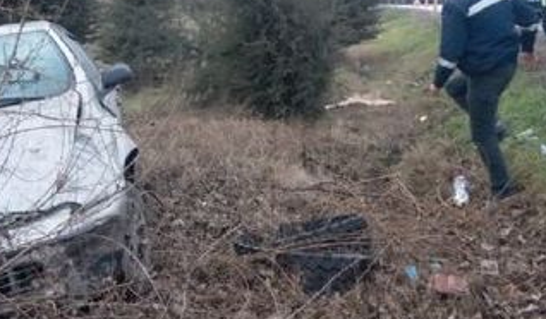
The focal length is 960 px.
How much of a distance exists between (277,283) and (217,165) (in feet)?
9.61

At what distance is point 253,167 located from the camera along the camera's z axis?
317 inches

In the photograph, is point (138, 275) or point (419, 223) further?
point (419, 223)

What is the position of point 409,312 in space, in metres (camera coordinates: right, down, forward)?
(0.73, 0.82, 5.18)

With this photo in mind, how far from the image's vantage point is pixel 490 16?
6377 millimetres

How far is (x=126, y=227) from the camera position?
14.7ft

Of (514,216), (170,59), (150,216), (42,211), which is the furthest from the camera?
(170,59)

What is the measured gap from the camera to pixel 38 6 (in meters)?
6.01

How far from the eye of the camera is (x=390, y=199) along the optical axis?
675cm

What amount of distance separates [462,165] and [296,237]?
321 cm

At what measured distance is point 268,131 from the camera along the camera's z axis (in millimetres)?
10644

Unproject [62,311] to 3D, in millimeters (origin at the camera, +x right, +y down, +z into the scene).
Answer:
(-835, 603, 3842)

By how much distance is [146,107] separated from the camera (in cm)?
804

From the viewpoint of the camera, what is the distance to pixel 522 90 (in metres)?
10.3

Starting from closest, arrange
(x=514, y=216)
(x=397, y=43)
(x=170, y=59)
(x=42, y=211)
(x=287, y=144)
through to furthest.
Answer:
(x=42, y=211), (x=514, y=216), (x=287, y=144), (x=170, y=59), (x=397, y=43)

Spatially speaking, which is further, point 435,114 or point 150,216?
point 435,114

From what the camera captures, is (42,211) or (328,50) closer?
(42,211)

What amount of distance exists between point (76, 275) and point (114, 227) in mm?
389

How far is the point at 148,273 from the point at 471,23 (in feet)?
10.2

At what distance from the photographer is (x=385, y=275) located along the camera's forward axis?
5370 millimetres

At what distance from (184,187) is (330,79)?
5730 millimetres

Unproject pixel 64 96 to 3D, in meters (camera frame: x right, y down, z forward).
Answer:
(-1.18, -0.36, 5.44)

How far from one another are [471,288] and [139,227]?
1.85 meters
